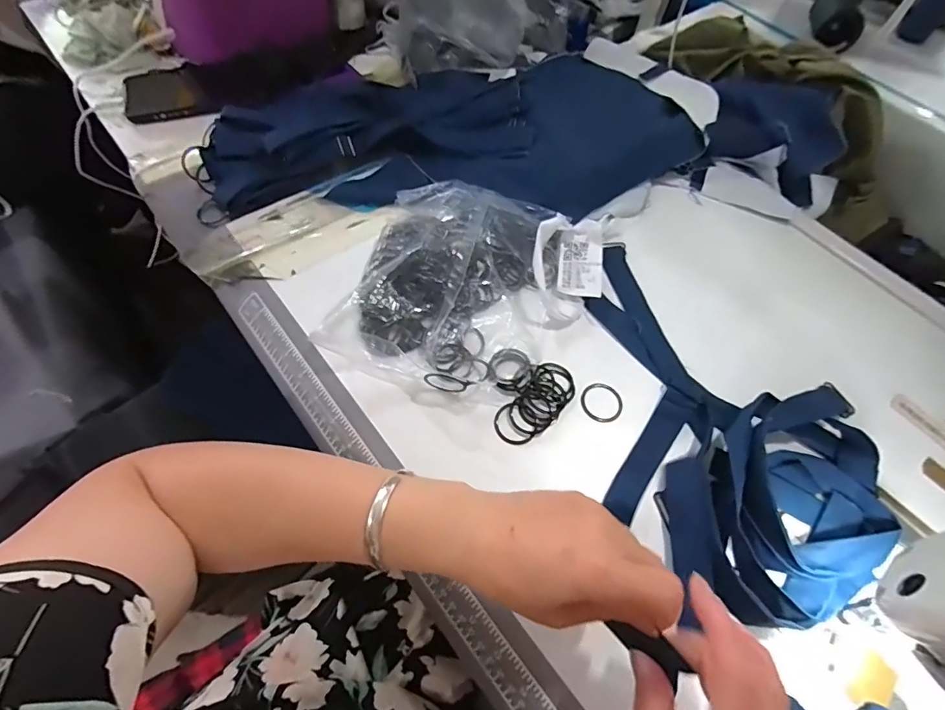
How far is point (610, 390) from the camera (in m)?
0.400
